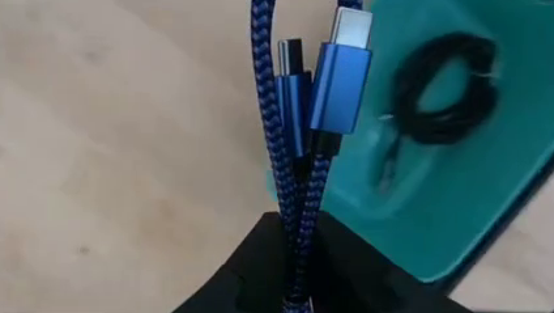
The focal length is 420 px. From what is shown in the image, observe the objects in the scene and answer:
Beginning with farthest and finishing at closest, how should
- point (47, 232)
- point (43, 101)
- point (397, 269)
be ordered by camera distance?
point (47, 232), point (43, 101), point (397, 269)

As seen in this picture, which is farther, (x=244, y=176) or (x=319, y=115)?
(x=244, y=176)

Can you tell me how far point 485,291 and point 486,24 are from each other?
0.22 metres

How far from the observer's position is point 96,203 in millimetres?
320

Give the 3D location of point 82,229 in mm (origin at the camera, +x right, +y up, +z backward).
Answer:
(-154, -58, -323)

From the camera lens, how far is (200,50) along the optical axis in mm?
304

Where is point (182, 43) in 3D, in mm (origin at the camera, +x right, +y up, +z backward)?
(-69, 81, -302)

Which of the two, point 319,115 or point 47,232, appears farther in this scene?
point 47,232

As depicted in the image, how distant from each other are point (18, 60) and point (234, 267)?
11.54 inches

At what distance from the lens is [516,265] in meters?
0.37

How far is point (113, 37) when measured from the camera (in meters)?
0.29

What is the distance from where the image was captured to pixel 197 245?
0.34m

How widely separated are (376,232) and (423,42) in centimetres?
14.6

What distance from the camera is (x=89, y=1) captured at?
0.942 feet

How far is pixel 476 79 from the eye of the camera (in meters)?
0.32

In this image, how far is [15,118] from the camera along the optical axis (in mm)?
298

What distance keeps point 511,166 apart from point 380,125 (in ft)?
0.30

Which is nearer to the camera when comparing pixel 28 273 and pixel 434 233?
pixel 434 233

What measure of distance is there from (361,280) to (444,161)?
28.4 cm

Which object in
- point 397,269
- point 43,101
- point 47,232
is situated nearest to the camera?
point 397,269

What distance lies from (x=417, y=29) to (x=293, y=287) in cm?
27.1

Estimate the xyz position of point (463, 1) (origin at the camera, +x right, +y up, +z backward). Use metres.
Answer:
(0.132, 0.110, -0.310)

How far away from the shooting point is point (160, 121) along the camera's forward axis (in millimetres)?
312
